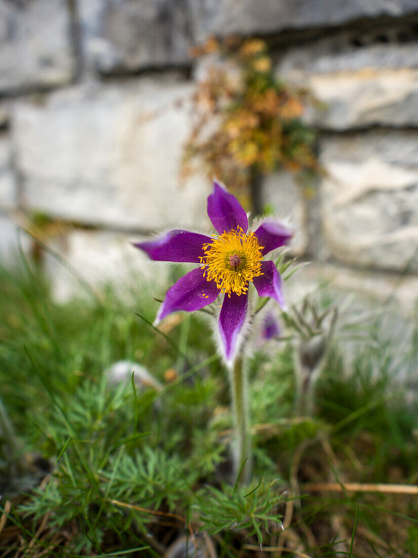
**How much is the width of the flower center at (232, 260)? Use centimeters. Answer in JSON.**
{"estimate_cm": 2.3}

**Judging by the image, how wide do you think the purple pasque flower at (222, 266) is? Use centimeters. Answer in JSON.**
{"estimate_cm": 6.1}

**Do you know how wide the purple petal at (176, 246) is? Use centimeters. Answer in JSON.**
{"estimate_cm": 1.2}

